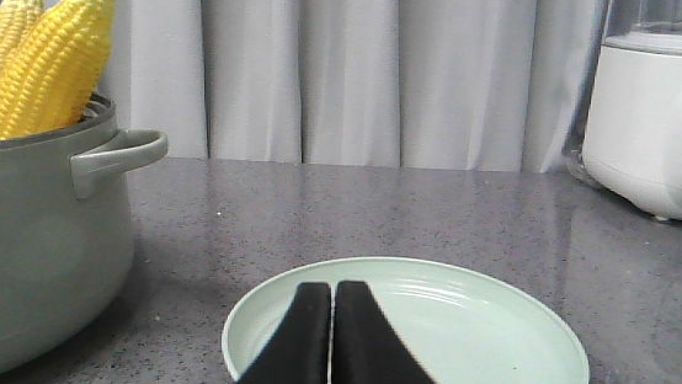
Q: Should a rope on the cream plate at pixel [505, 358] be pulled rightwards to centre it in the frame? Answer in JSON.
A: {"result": "no"}
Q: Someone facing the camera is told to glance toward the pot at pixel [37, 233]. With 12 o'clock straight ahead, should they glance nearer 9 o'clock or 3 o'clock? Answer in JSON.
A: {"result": "3 o'clock"}
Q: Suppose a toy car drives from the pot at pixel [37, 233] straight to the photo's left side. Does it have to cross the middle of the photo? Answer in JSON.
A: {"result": "no"}
